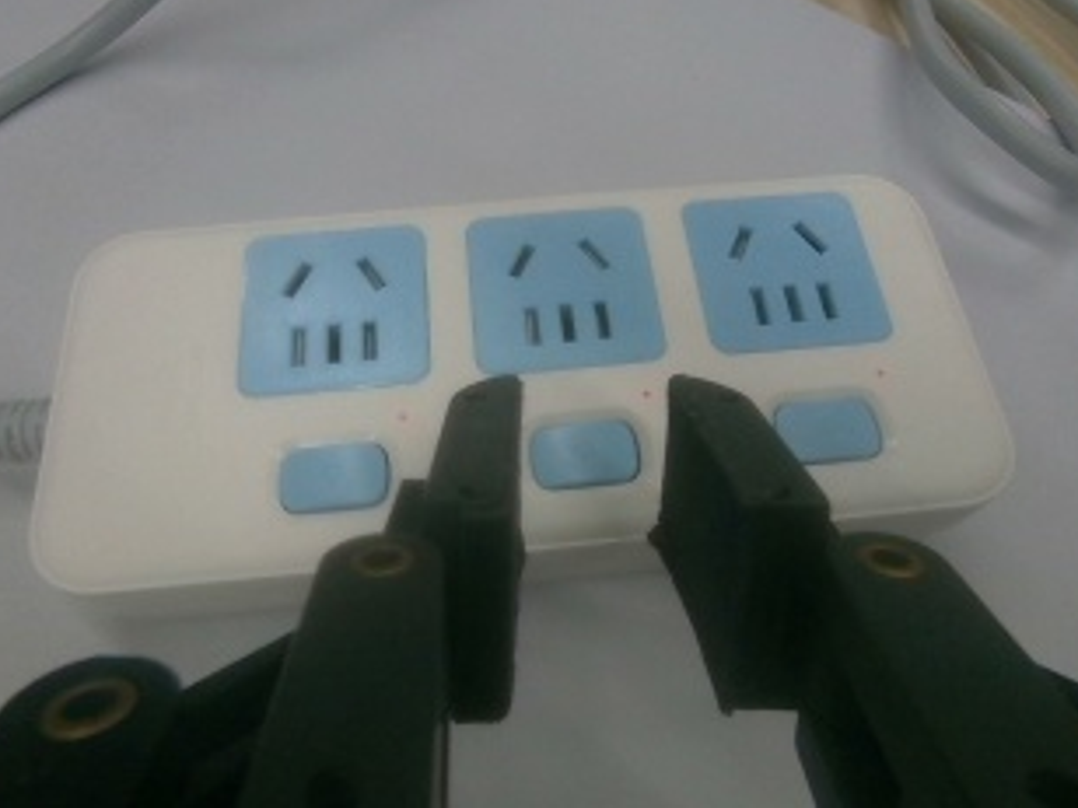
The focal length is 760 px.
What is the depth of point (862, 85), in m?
0.207
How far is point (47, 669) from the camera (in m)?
0.143
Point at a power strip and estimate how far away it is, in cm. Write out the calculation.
Location: (278, 344)
Edges: (50, 432), (974, 348)
Size in the image = sqrt((974 - 50)^2 + (432 - 348)^2) = 928 px
Actual size ≈ 16.5 cm
Depth = focal length * actual size / size in the image = 760 * 16.5 / 928 = 13.5 cm
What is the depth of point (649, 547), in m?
0.131
